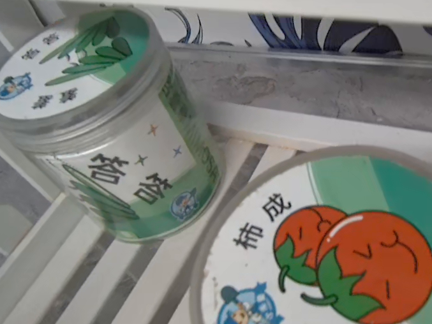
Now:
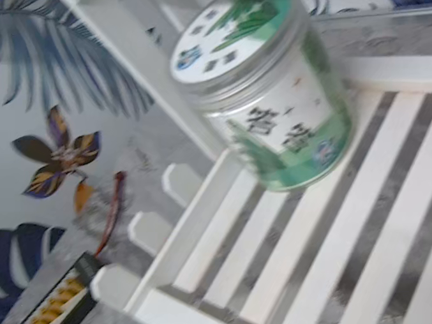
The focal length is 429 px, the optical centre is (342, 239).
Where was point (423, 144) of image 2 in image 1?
hidden
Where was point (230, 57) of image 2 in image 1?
[69, 95]
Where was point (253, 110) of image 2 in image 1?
[96, 157]
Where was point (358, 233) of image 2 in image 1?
hidden
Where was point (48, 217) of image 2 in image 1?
out of view
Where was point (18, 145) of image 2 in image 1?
out of view
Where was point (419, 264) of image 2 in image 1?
out of view
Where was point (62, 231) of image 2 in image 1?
out of view
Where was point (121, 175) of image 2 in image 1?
out of view
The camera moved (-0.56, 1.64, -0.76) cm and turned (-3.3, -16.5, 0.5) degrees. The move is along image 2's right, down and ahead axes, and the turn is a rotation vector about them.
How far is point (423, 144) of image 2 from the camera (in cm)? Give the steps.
Same point in image 1: hidden, so can't triangulate
Estimated depth ≈ 24.8 cm
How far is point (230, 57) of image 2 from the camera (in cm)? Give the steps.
Same point in image 1: (69, 95)
Lens distortion: small, but non-square pixels can throw off triangulation
Estimated depth ≈ 21.1 cm
